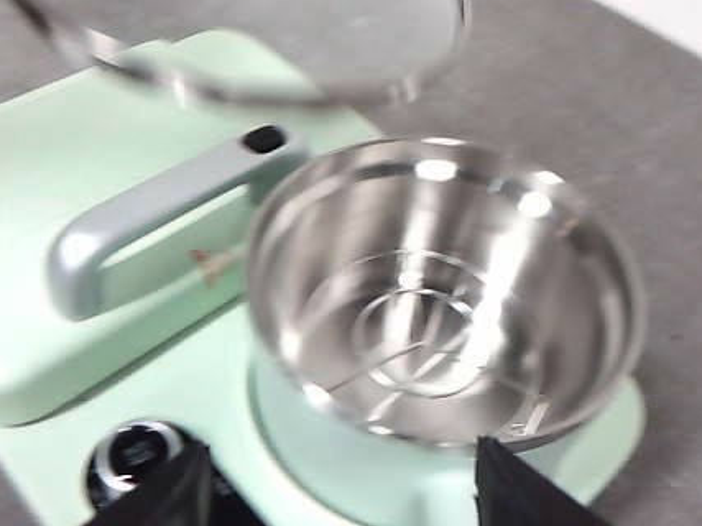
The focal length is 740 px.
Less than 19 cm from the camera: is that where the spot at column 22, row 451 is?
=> no
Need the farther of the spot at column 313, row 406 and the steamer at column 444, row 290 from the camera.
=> the steamer at column 444, row 290
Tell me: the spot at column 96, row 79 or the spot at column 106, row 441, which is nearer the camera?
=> the spot at column 106, row 441
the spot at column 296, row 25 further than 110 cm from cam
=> no
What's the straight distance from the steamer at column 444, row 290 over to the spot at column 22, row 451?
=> around 20.4 cm
